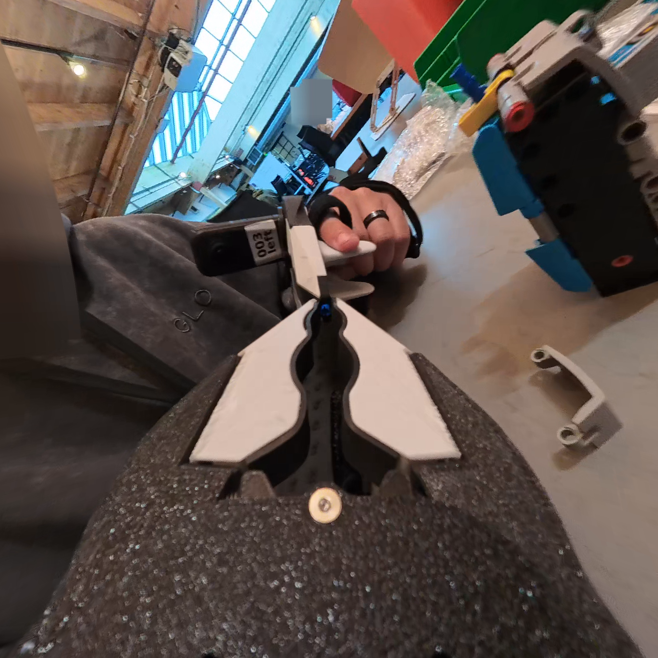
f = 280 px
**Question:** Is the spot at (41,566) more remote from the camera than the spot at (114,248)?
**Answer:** no

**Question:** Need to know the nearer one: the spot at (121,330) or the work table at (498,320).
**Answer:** the work table at (498,320)

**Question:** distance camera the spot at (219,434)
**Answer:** 7 cm

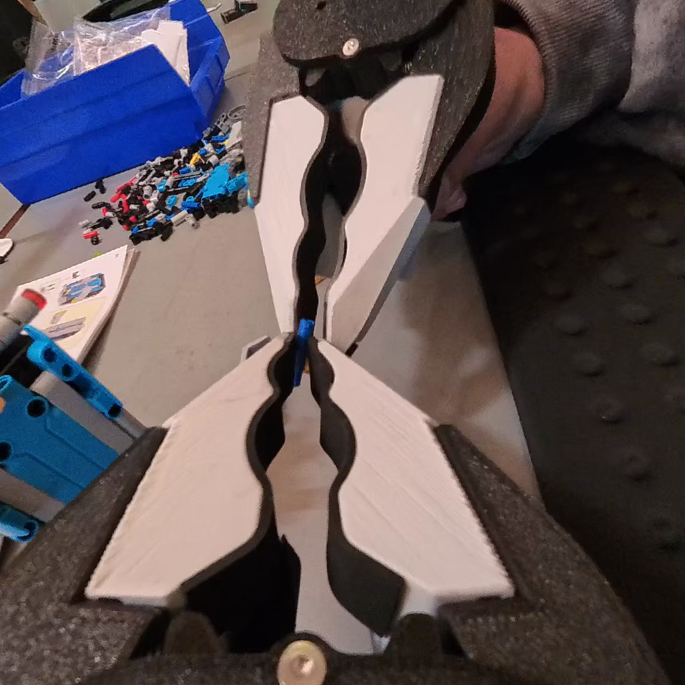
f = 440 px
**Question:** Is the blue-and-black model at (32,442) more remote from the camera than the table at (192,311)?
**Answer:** no

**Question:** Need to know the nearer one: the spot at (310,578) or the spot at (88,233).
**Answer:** the spot at (310,578)

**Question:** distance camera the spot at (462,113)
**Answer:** 15 cm

